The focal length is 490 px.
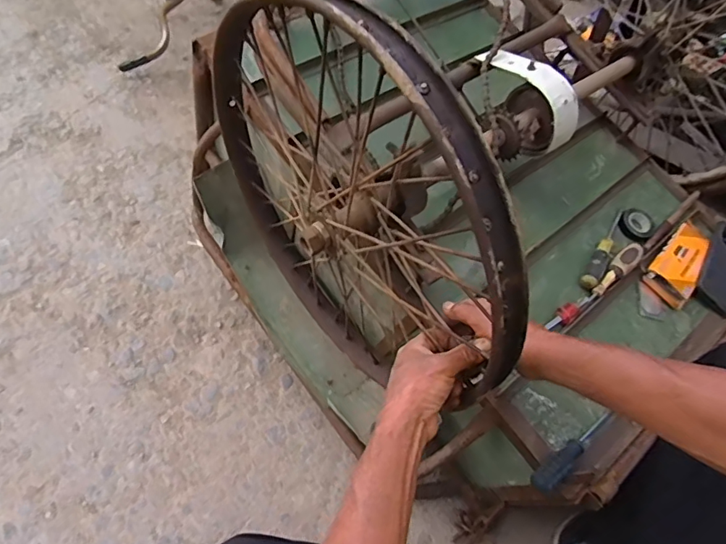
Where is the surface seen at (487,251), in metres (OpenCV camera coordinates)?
(0.098, -0.016, 0.387)

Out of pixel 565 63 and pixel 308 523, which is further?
pixel 565 63

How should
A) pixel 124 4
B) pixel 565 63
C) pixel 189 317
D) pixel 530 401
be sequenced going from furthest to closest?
pixel 124 4 → pixel 189 317 → pixel 565 63 → pixel 530 401

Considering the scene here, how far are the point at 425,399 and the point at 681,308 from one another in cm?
59.1

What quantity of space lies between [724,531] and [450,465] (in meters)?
0.418

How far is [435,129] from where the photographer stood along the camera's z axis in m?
0.367

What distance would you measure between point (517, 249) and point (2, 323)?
1113 millimetres

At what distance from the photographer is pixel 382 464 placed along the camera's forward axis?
451 millimetres

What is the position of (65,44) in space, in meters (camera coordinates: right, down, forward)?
(-0.995, -0.761, 1.640)

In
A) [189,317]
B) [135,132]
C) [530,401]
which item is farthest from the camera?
[135,132]

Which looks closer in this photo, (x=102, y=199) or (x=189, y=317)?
(x=189, y=317)

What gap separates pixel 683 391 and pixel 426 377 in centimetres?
22.5

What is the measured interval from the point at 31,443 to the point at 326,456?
0.551m

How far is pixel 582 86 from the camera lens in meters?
0.948

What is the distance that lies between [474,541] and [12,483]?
830 mm

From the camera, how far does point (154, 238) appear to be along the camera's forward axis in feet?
3.918

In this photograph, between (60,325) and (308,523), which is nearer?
(308,523)

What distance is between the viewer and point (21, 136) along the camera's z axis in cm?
139.8

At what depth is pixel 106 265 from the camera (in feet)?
3.758

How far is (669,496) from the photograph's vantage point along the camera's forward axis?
0.627m

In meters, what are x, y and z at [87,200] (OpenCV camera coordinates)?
(-0.709, -0.182, 1.260)

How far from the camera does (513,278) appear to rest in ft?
1.387

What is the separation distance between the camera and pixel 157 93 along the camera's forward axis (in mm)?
1522
